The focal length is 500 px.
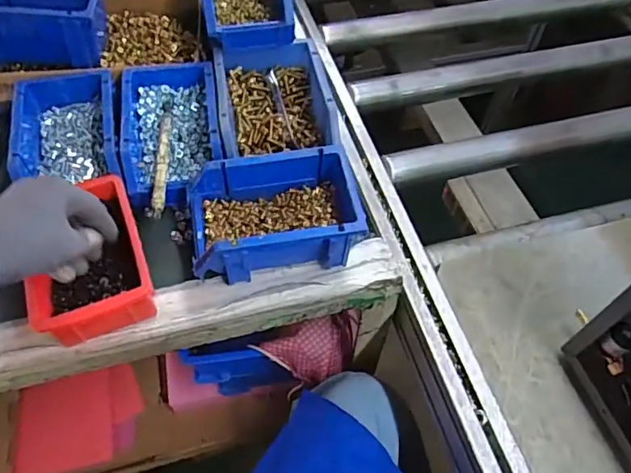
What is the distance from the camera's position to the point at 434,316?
51.1 cm

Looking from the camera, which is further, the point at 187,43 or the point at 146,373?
the point at 146,373

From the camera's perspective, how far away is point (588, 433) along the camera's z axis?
0.447 metres

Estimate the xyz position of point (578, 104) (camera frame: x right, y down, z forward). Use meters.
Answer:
(0.753, -0.378, 1.434)

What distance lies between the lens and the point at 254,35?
0.579 meters

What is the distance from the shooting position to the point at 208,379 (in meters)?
0.686

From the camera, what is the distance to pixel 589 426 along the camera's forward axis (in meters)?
0.450

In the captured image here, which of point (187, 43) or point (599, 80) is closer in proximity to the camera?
point (187, 43)

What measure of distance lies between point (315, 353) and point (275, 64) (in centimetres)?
35.6

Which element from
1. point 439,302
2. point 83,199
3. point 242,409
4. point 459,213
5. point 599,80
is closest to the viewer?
point 83,199

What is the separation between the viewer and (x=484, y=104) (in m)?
1.496

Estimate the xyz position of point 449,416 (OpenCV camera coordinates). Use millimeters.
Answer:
(127, 171, 476)

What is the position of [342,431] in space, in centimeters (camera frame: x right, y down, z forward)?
(2.9, 20.5, 52.8)

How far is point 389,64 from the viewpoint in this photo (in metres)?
1.177

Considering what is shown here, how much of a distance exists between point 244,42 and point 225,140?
144 millimetres

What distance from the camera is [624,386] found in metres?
0.447

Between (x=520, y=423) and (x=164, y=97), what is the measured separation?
1.648 ft

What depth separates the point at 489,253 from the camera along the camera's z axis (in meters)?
0.561

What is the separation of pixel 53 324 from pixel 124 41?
0.402m

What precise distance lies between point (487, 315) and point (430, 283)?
65mm

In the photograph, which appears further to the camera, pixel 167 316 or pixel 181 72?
pixel 181 72

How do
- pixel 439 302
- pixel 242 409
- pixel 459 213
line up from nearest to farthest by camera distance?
pixel 439 302
pixel 242 409
pixel 459 213

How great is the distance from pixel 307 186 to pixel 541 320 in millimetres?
275
